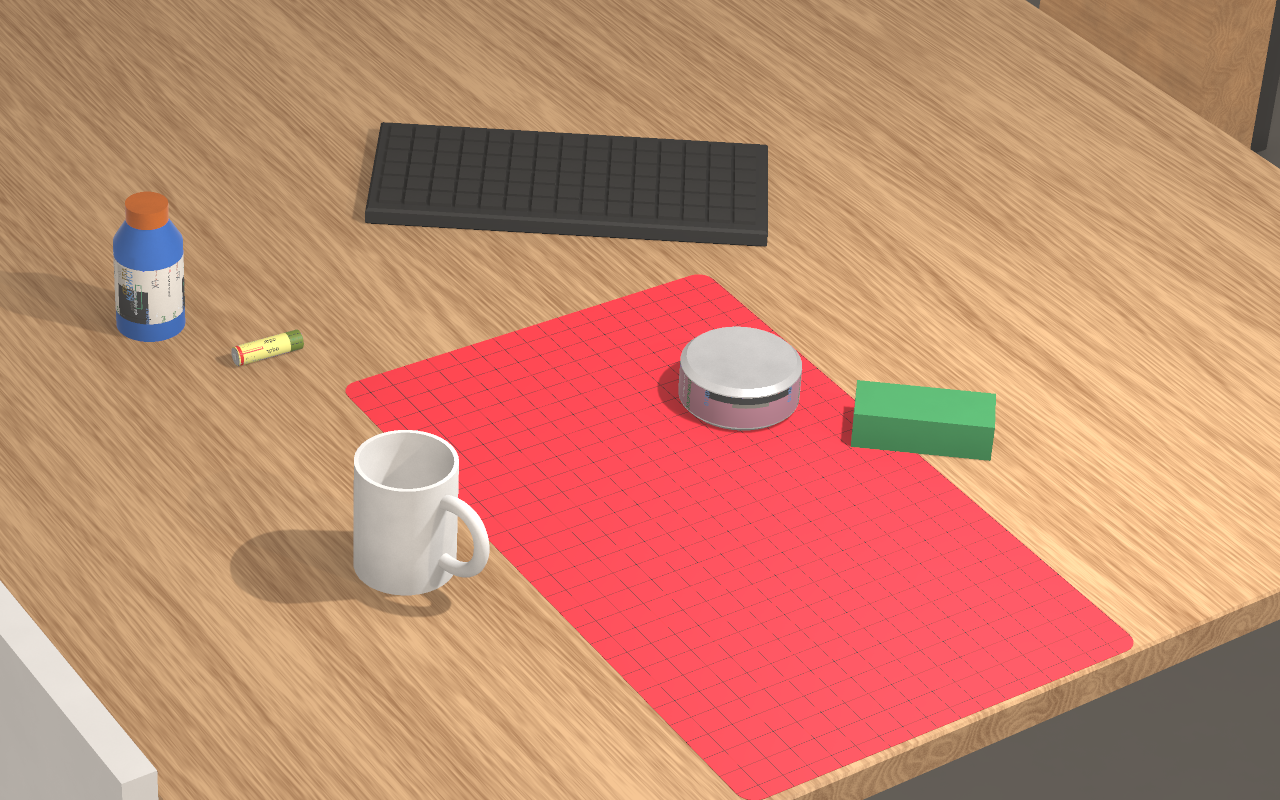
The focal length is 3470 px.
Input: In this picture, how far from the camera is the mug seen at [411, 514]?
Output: The depth is 2.19 metres.
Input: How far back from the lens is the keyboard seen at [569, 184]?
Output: About 2.62 metres from the camera.
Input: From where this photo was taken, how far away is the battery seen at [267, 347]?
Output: The depth is 2.43 metres.
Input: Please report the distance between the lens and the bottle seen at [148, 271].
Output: Depth: 2.42 metres.
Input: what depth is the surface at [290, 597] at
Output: The depth is 2.22 metres.
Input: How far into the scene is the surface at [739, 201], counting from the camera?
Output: About 2.61 metres from the camera.
